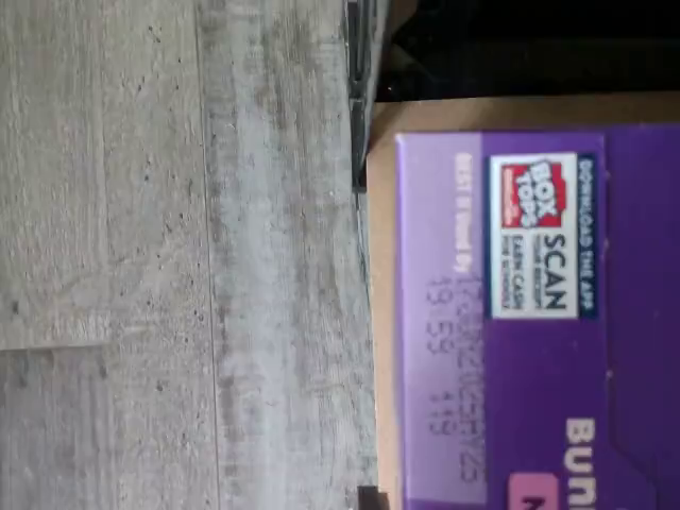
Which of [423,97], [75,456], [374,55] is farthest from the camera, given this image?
[75,456]

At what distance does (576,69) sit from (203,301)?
0.754 ft

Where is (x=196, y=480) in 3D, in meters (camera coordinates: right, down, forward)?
(-0.087, 0.121, 0.365)

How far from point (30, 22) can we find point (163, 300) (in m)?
0.176

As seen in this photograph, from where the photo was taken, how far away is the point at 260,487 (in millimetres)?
367

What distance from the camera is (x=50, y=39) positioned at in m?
0.369

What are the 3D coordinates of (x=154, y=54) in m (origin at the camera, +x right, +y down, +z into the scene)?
(-0.112, -0.122, 0.371)

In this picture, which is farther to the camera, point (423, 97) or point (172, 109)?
point (172, 109)

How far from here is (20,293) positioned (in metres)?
0.365

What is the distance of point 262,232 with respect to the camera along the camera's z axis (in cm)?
37.1

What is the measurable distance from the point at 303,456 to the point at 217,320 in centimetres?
9.2

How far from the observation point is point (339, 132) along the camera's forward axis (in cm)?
37.3

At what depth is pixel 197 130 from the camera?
1.216 feet

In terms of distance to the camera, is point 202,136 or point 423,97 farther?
point 202,136

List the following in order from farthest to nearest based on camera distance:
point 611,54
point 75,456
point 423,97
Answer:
point 75,456 → point 423,97 → point 611,54

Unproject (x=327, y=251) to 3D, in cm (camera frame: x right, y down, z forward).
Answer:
(-1.3, -0.9, 37.2)

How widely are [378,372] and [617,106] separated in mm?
166

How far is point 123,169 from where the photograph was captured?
36.9cm

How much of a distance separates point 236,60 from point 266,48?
0.061 ft

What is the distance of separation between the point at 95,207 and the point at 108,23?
106 millimetres

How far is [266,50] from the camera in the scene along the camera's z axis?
1.224 feet

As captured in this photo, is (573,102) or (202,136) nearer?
(573,102)

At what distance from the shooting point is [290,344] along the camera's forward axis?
0.369m
